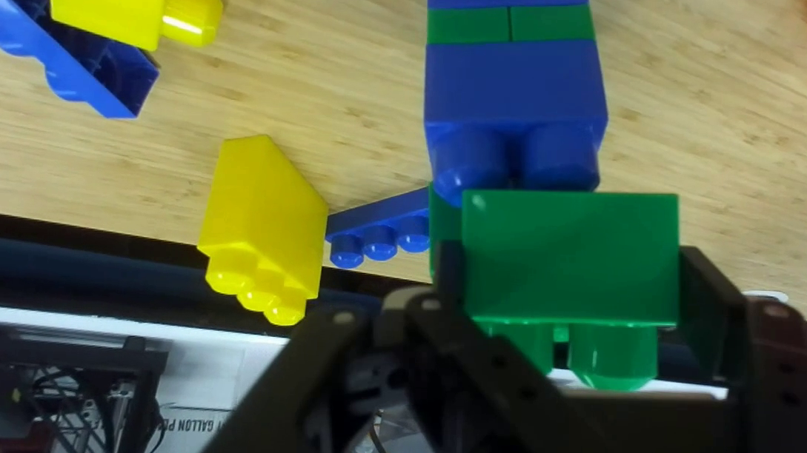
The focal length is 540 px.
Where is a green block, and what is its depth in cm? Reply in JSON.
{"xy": [548, 23], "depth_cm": 20.8}
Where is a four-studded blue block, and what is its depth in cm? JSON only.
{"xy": [515, 95], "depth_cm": 19.3}
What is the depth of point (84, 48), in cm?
24.3
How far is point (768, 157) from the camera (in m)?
0.372
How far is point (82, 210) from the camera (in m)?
0.420
